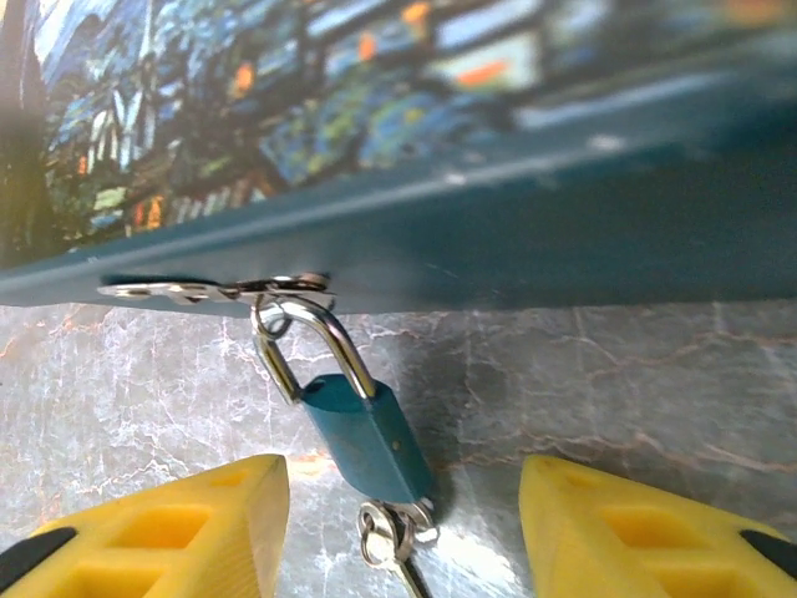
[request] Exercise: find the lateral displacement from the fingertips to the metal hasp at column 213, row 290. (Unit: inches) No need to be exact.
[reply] It's 1 in to the left.
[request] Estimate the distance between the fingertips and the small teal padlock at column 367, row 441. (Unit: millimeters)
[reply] About 10 mm from the small teal padlock at column 367, row 441.
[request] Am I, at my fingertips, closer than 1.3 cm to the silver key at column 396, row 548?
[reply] nope
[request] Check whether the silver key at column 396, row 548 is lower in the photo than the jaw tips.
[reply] Yep.
